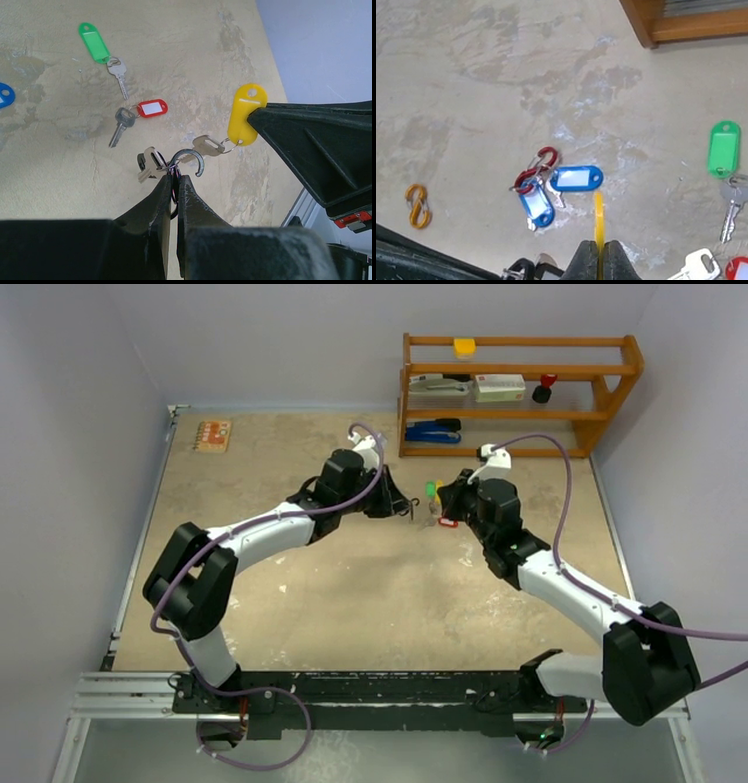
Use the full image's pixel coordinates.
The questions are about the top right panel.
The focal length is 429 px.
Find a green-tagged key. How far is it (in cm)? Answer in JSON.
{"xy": [723, 148], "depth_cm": 32.6}
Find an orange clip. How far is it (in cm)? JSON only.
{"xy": [417, 206], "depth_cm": 43.2}
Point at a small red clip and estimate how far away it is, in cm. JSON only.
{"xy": [537, 165], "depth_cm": 39.3}
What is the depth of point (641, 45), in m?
0.374
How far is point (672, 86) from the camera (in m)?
0.366
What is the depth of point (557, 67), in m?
0.424
